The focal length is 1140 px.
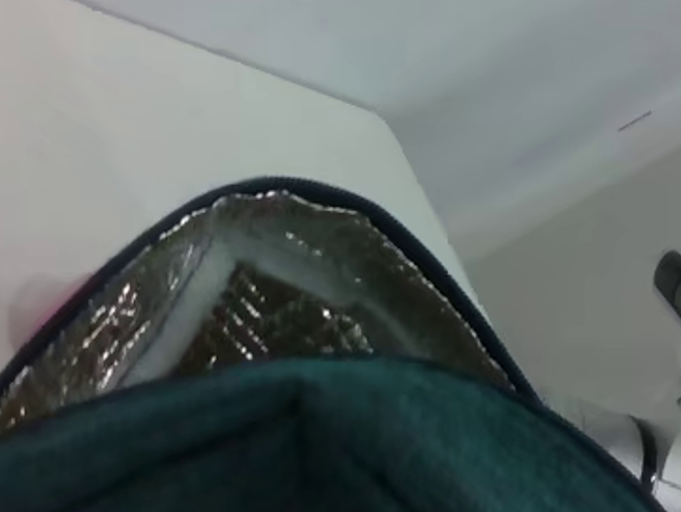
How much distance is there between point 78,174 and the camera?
0.491 m

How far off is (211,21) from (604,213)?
3.466 feet

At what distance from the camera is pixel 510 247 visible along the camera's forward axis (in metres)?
1.631

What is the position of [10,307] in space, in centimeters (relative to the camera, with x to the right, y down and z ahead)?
(-11.7, 1.8, 41.1)

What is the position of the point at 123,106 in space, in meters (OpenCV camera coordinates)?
(-0.103, -0.071, 0.551)

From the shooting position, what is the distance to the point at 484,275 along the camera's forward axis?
1.645 m

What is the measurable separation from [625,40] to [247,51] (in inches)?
16.47

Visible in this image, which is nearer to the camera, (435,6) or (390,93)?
(435,6)

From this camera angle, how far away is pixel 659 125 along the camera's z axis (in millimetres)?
1360

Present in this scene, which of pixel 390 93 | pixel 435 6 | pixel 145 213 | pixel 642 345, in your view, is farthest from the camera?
pixel 642 345

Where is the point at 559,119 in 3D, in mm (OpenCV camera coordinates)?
(216, -135, 1128)

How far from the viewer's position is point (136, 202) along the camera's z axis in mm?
520

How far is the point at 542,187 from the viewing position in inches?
54.61

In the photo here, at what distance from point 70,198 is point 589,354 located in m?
1.226

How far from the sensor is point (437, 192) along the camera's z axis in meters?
1.193

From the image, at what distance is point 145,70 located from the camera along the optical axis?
0.588m

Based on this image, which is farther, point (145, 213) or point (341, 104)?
point (341, 104)

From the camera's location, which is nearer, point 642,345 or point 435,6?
point 435,6

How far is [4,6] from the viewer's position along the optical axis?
0.501 metres

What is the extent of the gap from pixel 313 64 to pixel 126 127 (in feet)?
0.742

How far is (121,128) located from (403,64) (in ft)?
1.040

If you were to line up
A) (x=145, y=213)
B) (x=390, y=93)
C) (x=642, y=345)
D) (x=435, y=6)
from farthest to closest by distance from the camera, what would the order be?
(x=642, y=345)
(x=390, y=93)
(x=435, y=6)
(x=145, y=213)

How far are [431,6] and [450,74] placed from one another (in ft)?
0.452
